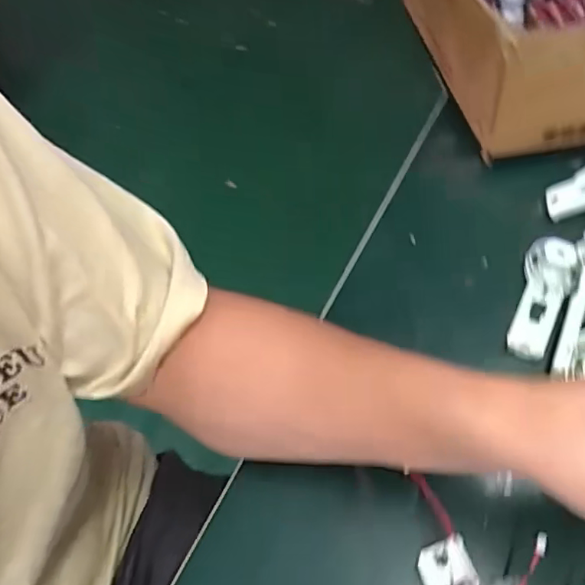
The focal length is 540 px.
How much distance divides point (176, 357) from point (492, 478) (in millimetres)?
198

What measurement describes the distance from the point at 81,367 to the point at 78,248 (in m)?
0.064

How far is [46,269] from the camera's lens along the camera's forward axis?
0.261 metres

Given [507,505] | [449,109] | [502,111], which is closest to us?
[507,505]

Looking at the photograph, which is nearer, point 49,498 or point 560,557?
point 560,557

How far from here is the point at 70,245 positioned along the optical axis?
0.883 feet

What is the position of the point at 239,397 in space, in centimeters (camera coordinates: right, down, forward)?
(-2.6, 5.6, 29.8)

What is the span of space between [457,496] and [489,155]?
0.921 ft

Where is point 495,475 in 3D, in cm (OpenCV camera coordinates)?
(12.3, 11.1, 31.3)

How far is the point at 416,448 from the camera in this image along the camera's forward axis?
0.248 meters

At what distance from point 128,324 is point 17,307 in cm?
5.1

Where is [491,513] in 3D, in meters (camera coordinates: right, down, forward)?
(0.119, 0.132, 0.311)

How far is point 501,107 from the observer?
403 millimetres

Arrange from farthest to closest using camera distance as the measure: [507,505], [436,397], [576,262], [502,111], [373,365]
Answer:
[502,111] > [576,262] > [507,505] > [373,365] > [436,397]

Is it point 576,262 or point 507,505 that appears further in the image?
point 576,262

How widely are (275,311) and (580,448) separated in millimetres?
184

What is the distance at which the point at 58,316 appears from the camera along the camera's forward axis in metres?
0.274

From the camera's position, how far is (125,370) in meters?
0.306

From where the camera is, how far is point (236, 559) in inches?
12.62

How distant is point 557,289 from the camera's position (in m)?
0.362

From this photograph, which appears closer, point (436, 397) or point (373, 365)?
point (436, 397)

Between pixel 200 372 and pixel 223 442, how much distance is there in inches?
1.69

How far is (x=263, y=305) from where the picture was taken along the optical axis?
1.088ft
